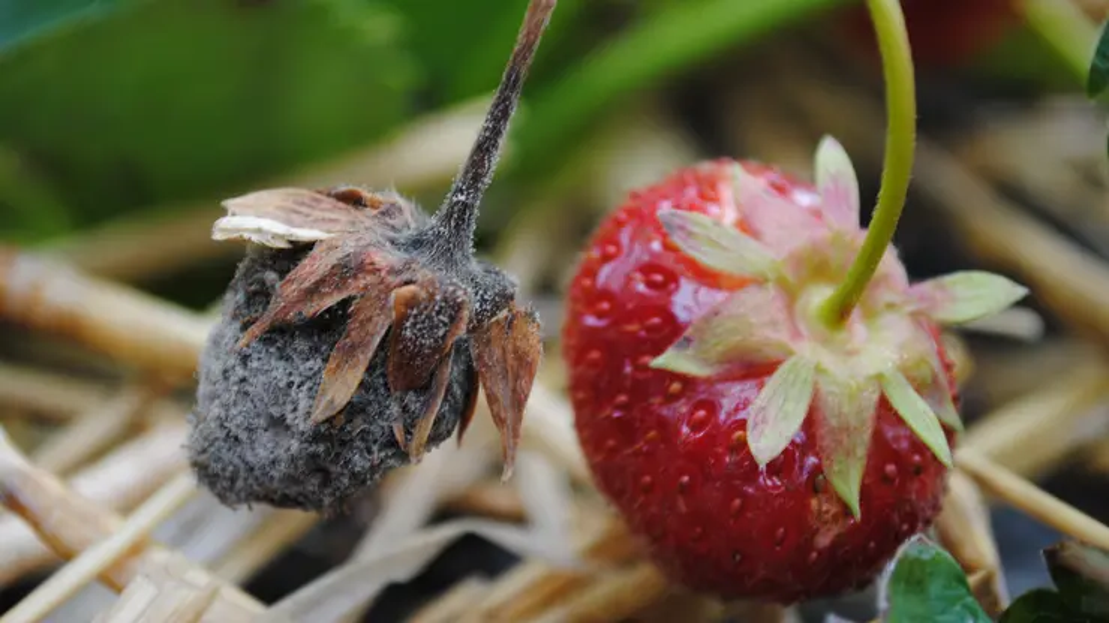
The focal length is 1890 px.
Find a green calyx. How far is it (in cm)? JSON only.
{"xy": [808, 342], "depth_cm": 13.1}
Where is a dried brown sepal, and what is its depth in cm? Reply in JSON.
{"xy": [508, 372], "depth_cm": 12.5}
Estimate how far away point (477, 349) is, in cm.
12.5
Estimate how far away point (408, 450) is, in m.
0.12
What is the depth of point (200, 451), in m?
0.13
